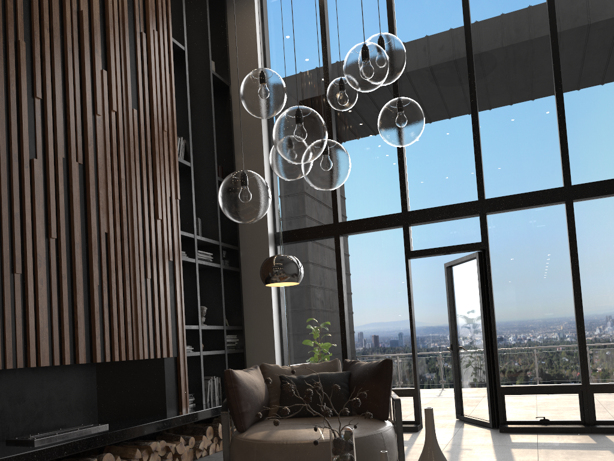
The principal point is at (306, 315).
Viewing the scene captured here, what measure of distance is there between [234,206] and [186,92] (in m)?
4.38

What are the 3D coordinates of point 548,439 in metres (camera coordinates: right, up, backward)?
(2.30, -1.18, -5.00)

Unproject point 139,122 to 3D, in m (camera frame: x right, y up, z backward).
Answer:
(-1.58, 1.82, -4.96)

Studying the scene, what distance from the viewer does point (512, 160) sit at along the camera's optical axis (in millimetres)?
5766

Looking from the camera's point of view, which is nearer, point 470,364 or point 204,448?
point 204,448

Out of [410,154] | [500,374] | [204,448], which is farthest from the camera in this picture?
[410,154]

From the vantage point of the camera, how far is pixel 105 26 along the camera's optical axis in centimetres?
465

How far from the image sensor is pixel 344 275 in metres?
6.49

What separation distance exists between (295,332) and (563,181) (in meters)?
3.50

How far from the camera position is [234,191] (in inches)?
89.1

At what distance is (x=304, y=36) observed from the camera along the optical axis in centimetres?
681

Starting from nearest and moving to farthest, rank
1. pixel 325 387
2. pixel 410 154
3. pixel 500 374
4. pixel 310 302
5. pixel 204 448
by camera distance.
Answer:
1. pixel 325 387
2. pixel 204 448
3. pixel 500 374
4. pixel 410 154
5. pixel 310 302

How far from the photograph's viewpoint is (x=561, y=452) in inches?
175

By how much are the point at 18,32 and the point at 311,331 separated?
13.9 ft

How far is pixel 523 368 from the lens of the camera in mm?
5668

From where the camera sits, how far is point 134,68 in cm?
495

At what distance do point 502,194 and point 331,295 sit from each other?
2.28 m

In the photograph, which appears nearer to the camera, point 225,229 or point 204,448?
point 204,448

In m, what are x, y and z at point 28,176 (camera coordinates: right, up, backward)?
(-2.00, 1.00, -3.77)

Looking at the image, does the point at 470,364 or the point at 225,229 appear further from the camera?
the point at 225,229

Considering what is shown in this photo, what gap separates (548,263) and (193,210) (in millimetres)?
3914

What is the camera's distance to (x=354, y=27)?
21.5 ft

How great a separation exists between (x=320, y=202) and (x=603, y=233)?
3199 millimetres
